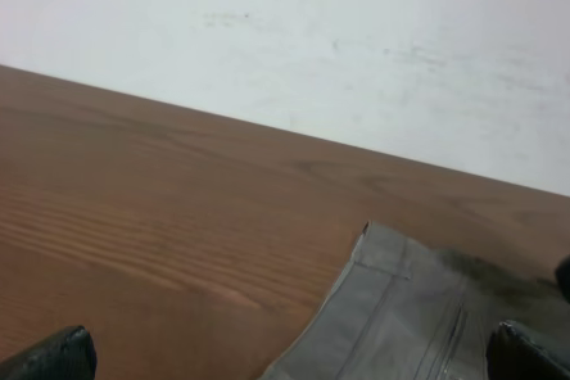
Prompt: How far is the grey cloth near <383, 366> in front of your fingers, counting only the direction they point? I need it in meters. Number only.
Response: 0.14

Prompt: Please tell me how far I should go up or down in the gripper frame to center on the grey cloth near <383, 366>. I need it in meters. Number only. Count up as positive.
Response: -0.17

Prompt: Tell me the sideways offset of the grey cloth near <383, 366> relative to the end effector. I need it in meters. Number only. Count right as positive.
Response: +0.06

